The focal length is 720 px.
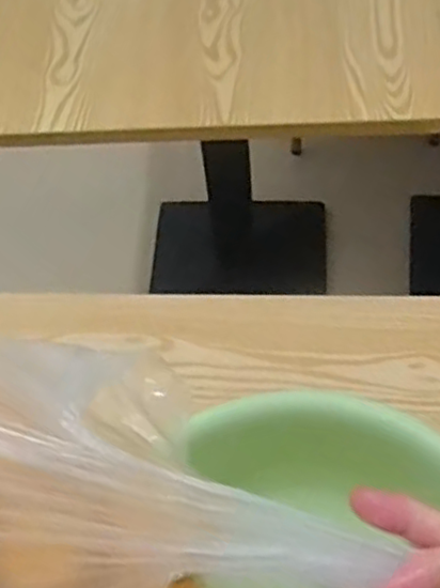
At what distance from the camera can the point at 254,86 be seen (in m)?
0.899

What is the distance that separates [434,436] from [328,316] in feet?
0.747

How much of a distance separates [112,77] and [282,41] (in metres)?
0.222

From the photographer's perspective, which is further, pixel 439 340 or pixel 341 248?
pixel 341 248

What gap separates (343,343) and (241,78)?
0.390 metres

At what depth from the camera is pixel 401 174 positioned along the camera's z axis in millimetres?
1825

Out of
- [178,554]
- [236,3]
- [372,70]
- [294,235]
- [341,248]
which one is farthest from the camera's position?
[341,248]

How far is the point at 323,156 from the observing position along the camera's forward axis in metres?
1.900

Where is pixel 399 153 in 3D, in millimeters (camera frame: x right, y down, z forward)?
(448, -347, 1820)

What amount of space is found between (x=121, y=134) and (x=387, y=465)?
571 mm

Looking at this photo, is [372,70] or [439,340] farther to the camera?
[372,70]

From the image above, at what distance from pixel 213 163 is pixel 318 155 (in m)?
0.533

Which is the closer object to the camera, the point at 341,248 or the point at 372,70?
the point at 372,70

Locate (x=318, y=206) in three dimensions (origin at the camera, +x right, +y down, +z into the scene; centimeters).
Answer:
(23.8, -20.7, 174.8)

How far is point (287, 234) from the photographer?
5.456 ft

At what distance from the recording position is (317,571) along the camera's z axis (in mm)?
241

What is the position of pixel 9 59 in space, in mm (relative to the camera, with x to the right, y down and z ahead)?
(-273, -302, 955)

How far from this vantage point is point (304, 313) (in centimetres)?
71.2

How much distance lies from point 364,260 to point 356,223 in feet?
0.317

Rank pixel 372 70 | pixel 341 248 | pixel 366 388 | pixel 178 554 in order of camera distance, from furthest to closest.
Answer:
pixel 341 248 → pixel 372 70 → pixel 366 388 → pixel 178 554

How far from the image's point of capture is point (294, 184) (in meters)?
1.905

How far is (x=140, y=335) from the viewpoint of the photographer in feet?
2.336

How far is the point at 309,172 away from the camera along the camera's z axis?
1905 mm
